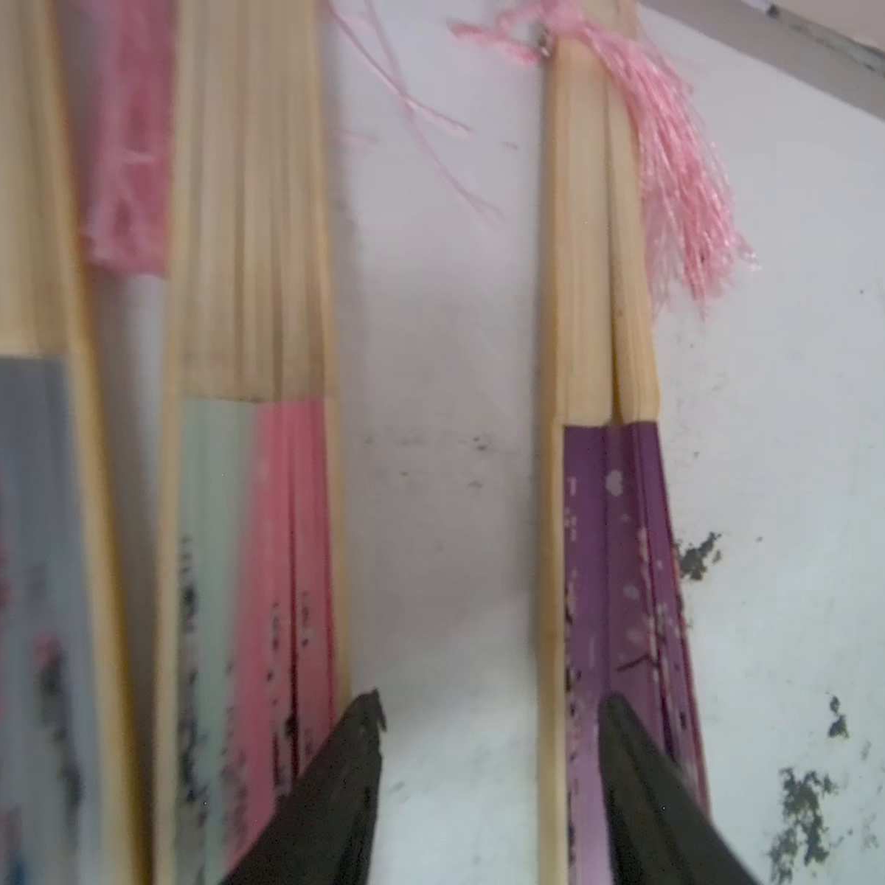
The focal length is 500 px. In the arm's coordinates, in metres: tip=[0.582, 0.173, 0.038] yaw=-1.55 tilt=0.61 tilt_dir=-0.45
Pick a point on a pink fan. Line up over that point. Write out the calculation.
Pink fan: pixel (276, 553)
Spot straight below the gripper: (469, 685)
Gap right in the picture ≈ -0.040 m
Gap up in the picture ≈ 0.030 m
Picture right, in the arm's axes = (cos(yaw), sin(yaw)) = (cos(-1.55), sin(-1.55)) = (0.021, -1.000)
Picture up, in the arm's axes = (-sin(yaw), cos(yaw)) = (1.000, 0.021)
Move = gap right × picture right + gap up × picture up = -0.040 × (0.021, -1.000) + 0.030 × (1.000, 0.021) = (0.029, 0.041) m
Target = tip + move = (0.582, 0.173) + (0.029, 0.041) = (0.611, 0.214) m
Distance to move = √(0.029² + 0.041²) = 0.050 m
Already lined up (within 0.02 m)? 0.050 ≥ 0.02, so no
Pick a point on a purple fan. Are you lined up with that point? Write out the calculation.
Purple fan: pixel (620, 575)
Spot straight below the gripper: (469, 685)
Gap right in the picture ≈ 0.032 m
Gap up in the picture ≈ 0.022 m
Picture right, in the arm's axes = (cos(yaw), sin(yaw)) = (cos(-1.55), sin(-1.55)) = (0.021, -1.000)
Picture up, in the arm's axes = (-sin(yaw), cos(yaw)) = (1.000, 0.021)
Move = gap right × picture right + gap up × picture up = 0.032 × (0.021, -1.000) + 0.022 × (1.000, 0.021) = (0.023, -0.032) m
Target = tip + move = (0.582, 0.173) + (0.023, -0.032) = (0.605, 0.141) m
Distance to move = √(0.023² + (-0.032)²) = 0.039 m
Lined up (within 0.02 m)? 0.039 ≥ 0.02, so no
